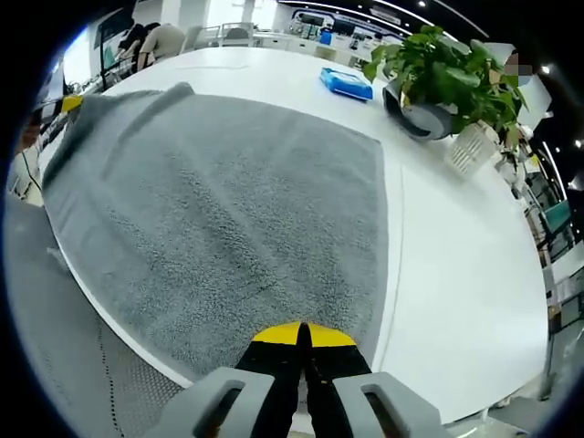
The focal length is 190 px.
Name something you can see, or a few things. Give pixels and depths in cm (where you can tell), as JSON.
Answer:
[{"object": "blue packet", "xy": [348, 84], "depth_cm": 34.0}, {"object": "potted plant", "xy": [447, 67]}, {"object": "white table", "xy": [456, 292], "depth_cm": 15.8}, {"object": "grey towel", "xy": [237, 210], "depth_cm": 14.7}]

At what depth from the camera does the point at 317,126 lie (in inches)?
9.58

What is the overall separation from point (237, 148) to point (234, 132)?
0.109 ft

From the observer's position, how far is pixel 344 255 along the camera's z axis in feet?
0.492

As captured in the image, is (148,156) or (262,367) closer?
(262,367)

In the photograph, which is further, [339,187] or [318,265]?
[339,187]

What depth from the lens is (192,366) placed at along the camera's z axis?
3.36 inches

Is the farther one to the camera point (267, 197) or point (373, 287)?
point (267, 197)

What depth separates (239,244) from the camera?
13.3cm

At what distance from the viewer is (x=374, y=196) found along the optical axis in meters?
0.195

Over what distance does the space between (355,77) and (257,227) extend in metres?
0.554

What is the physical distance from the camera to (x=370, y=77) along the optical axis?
0.358 metres

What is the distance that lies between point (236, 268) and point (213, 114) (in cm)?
22.6

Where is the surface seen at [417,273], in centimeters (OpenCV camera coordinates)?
(11.4, 4.0, 15.9)

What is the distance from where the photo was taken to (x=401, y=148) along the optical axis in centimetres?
28.3

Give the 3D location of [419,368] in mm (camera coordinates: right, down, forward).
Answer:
(104, 118, 111)

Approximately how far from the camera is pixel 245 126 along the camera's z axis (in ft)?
0.694

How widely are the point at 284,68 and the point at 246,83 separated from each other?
22.7cm
